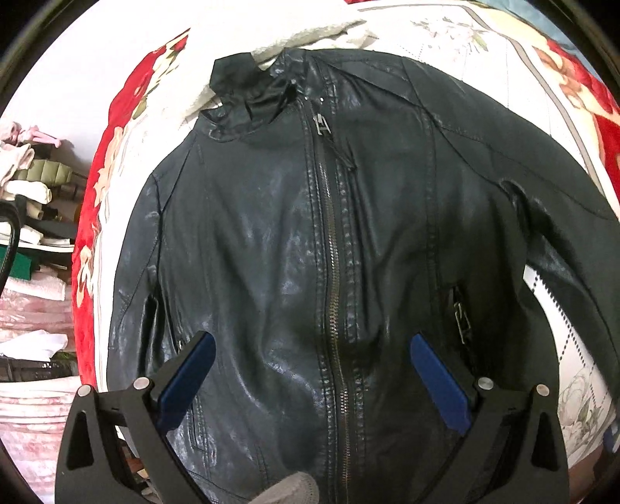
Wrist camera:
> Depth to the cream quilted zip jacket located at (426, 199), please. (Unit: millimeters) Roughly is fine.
Not found.
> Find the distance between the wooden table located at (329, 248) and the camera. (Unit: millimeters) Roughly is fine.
Wooden table not visible.
> How far is the black jacket located at (310, 240) from where the picture was taken? (Unit: millimeters) Roughly is fine.
191
